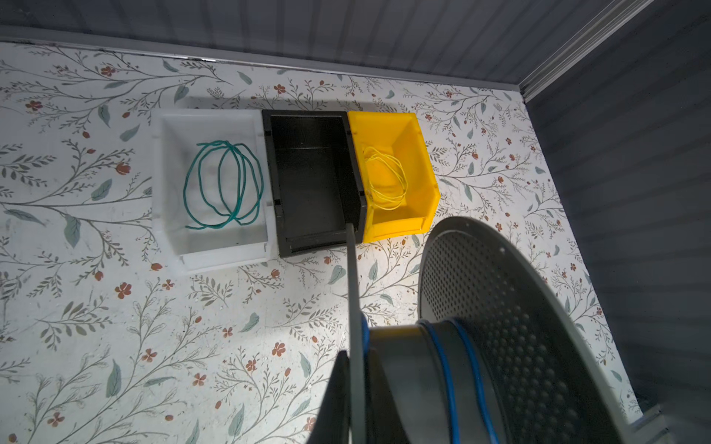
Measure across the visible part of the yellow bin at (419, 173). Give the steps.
Real size ~ 18.3 cm
Edges: (389, 113), (403, 235)
Size in the image = sqrt((403 - 389)**2 + (235 - 113)**2) = 123 px
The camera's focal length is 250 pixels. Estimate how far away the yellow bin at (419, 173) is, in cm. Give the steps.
Depth = focal length * real size / size in the image = 250 * 18.3 / 123 = 37.2 cm
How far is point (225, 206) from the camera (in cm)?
35.4
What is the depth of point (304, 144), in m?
0.41
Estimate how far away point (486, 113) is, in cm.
58.6
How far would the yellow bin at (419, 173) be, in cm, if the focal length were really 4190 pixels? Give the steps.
Depth = focal length * real size / size in the image = 4190 * 18.3 / 123 = 623.4 cm
